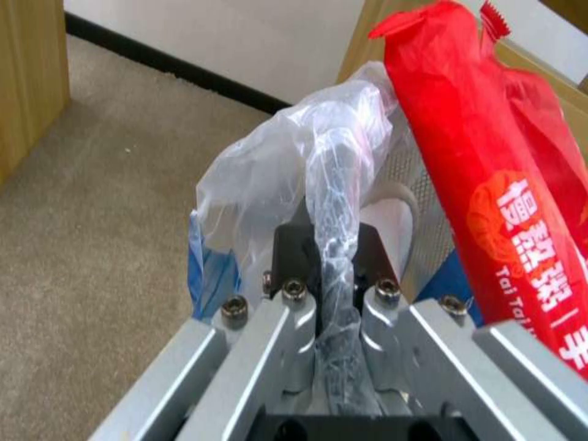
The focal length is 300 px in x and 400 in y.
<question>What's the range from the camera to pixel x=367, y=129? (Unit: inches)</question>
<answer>about 4.5 inches</answer>
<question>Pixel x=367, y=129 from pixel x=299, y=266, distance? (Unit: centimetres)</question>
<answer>about 4.7 centimetres</answer>
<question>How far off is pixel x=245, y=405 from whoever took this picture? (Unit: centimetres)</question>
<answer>about 6.1 centimetres</answer>
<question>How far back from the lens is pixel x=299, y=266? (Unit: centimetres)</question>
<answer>about 10.3 centimetres</answer>
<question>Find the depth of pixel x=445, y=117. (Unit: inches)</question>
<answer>about 4.7 inches</answer>
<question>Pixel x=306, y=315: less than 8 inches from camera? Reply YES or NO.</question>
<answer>YES</answer>
